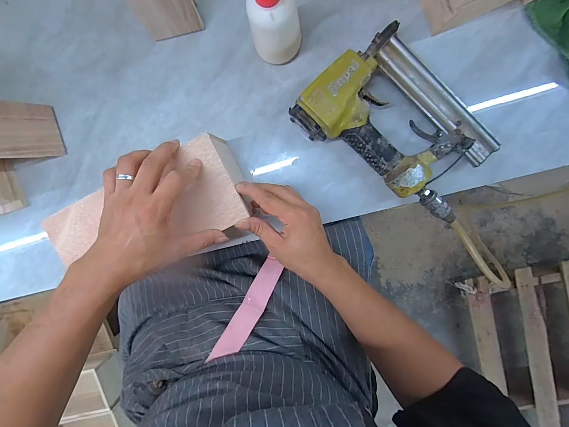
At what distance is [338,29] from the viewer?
0.370m

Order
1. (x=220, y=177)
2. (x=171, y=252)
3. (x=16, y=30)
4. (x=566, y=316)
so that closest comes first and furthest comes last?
1. (x=171, y=252)
2. (x=220, y=177)
3. (x=16, y=30)
4. (x=566, y=316)

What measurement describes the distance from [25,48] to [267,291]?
506 mm

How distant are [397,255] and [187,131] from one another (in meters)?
0.988

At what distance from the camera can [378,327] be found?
0.316m

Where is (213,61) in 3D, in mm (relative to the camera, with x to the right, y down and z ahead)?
(-102, -217, 386)

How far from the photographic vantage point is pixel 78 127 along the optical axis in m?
0.411

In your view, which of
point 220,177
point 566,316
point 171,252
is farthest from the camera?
point 566,316

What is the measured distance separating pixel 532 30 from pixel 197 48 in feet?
1.467

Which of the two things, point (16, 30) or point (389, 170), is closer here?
point (389, 170)

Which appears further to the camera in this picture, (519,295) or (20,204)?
(519,295)

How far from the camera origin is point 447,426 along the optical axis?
249 millimetres

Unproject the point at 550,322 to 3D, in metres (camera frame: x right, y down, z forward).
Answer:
(1.057, 0.432, 1.069)

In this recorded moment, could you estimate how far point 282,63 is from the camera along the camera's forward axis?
36.9cm

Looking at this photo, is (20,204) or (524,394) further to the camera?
(524,394)

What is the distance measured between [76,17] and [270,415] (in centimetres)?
56.0

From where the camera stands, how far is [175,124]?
402mm

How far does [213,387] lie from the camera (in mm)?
291

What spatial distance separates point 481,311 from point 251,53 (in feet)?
3.875

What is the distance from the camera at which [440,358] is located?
30.2cm

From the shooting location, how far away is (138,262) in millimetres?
272

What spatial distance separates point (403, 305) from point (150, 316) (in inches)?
40.22

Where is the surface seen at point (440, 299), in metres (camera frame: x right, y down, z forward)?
(0.646, 0.358, 1.112)
